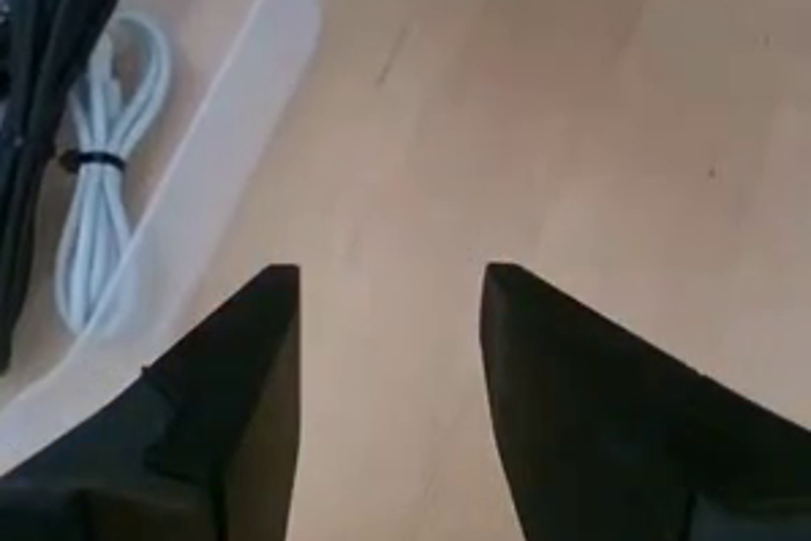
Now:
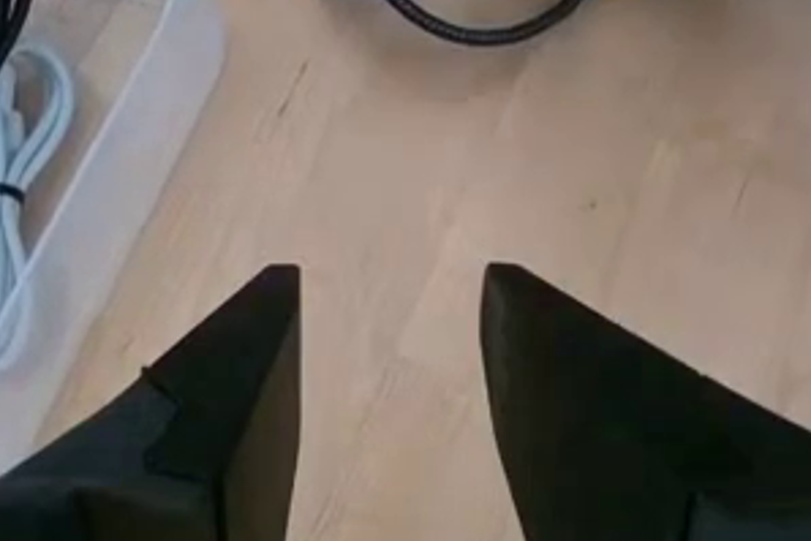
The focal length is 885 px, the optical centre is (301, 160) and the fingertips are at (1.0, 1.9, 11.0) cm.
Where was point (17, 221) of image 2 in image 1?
[119, 190]
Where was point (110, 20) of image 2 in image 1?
out of view
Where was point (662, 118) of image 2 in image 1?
[784, 82]
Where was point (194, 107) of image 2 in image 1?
[292, 76]
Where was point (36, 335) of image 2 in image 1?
[142, 305]
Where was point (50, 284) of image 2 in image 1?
[156, 253]
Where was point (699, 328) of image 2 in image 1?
out of view
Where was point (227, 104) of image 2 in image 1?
[325, 76]
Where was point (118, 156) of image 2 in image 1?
[216, 129]
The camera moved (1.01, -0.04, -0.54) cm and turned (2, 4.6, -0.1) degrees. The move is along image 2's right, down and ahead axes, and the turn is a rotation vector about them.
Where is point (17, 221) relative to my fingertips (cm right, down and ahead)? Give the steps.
In image 1: (119, 190)
Lens distortion: small
Corrected for the turn = (119, 190) rotated by (-2, -4.6, 0.1) degrees = (43, 222)
Parallax in x = 43 - 17 = 26 px
Pixels from centre = 43 - 301 = -258 px
Depth = (focal length · move right - pixels from centre · move ahead) / parallax = (885 · 1.01 - (-258) · (-0.54)) / 26 = (893.85 - 139.32) / 26 = 754.53 / 26 = 29.0 cm
Right of the camera = (x - centre x) · depth / focal length = (17 - 301) · 29.0 / 885 = -9.3 cm
Down from the camera = (y - centre y) · depth / focal length = (221 - 160) · 29.0 / 885 = 2.0 cm
Offset = (right, down, depth) - fingertips = (-9.3, 2.0, 29.0) - (1.0, 1.9, 11.0) = (-10.3, 0.1, 18.0) cm
Between the fingers? no
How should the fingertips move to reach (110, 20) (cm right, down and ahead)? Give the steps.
In image 1: out of view, so can't triangulate
Depth by eye ≈ 33.3 cm
Right of the camera = (x - centre x) · depth / focal length = (110 - 301) · 33.3 / 885 = -7.2 cm
Down from the camera = (y - centre y) · depth / focal length = (20 - 160) · 33.3 / 885 = -5.3 cm
Offset = (right, down, depth) - fingertips = (-7.2, -5.3, 33.3) - (1.0, 1.9, 11.0) = (-8.2, -7.2, 22.3) cm
Between the fingers? no
